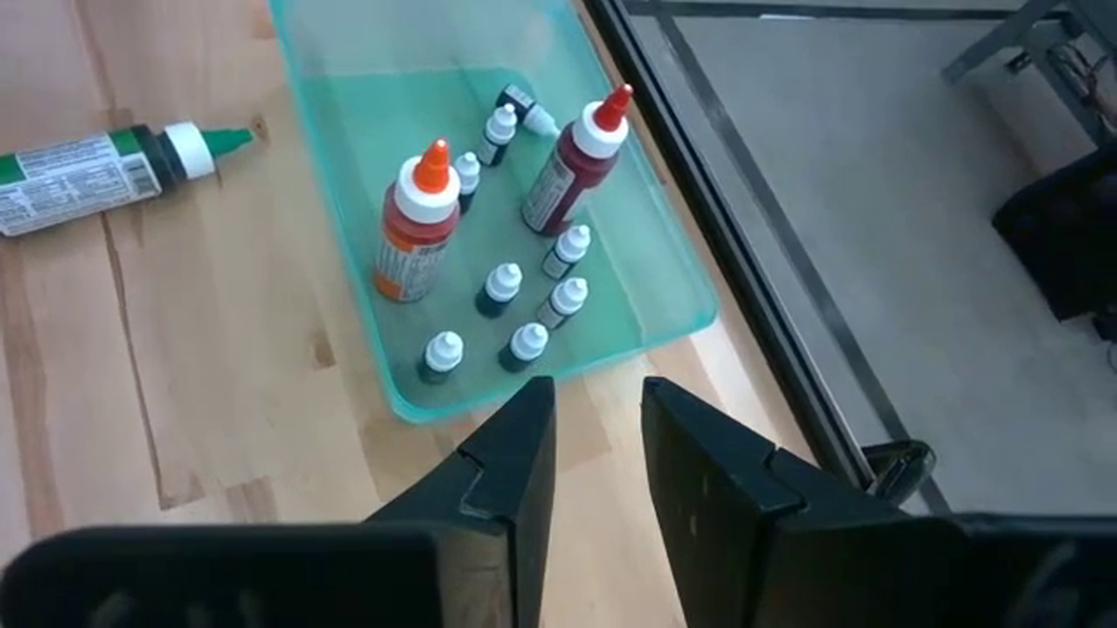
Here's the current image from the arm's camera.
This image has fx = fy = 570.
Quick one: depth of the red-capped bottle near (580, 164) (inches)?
Its depth is about 12.3 inches.
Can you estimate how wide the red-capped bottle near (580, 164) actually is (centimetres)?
About 3.3 centimetres across.
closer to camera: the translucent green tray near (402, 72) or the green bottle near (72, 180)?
Pretty sure it's the green bottle.
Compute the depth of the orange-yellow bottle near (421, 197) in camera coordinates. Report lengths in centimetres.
The camera is 24.4 centimetres from the orange-yellow bottle near (421, 197).
